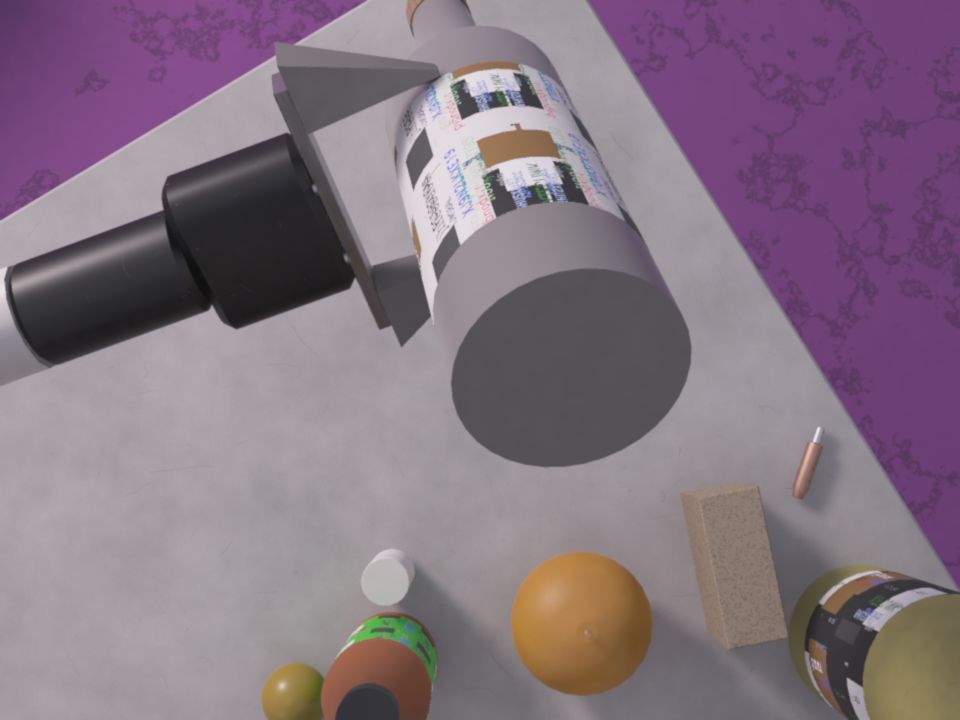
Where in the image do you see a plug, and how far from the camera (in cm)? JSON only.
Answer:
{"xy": [808, 464], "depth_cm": 79.9}

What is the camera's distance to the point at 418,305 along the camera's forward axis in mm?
559

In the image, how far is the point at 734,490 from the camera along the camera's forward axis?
0.74m

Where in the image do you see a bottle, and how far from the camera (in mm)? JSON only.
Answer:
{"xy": [528, 252], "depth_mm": 401}

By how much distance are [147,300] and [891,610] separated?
0.39 m

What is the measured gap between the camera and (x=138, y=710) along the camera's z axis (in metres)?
0.80

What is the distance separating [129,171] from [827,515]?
47.4 centimetres

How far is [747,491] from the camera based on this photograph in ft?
2.43

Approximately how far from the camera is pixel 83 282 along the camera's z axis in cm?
51.8

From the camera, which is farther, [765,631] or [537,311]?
[765,631]

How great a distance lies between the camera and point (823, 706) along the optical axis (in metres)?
0.80

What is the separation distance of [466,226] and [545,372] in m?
0.06

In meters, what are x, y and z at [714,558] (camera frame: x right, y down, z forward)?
(0.130, 0.110, 0.738)

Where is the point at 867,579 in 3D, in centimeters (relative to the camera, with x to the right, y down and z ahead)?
(21.5, 12.2, 74.1)

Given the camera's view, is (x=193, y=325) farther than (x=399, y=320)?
Yes

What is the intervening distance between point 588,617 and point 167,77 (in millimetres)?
924

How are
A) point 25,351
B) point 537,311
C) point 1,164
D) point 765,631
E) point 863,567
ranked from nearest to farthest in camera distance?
point 537,311 → point 25,351 → point 765,631 → point 863,567 → point 1,164

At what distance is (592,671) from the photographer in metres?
0.73

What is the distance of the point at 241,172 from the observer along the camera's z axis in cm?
50.9
